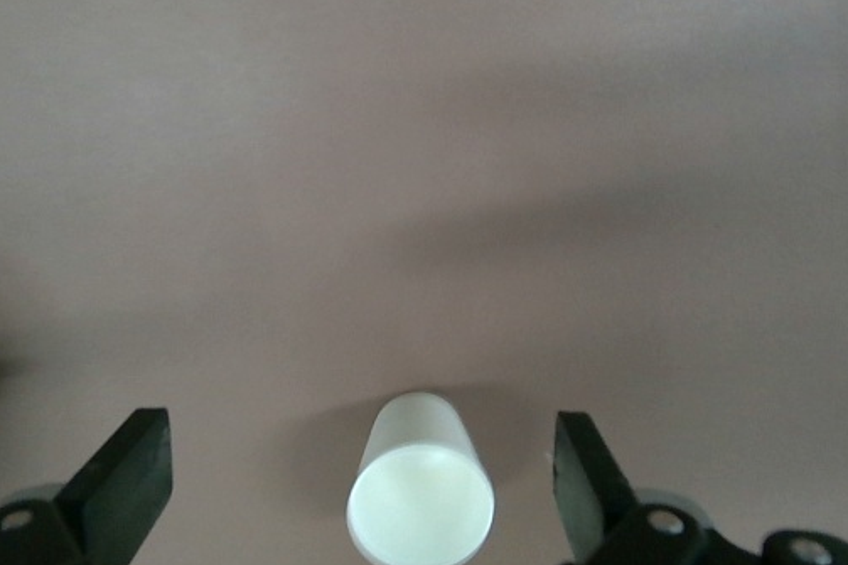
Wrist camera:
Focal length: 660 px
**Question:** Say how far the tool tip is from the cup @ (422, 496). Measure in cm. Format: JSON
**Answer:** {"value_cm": 20.6}

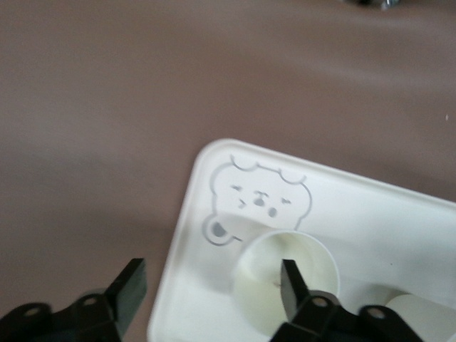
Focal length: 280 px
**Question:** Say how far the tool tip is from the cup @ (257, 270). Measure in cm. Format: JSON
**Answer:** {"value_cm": 11.4}

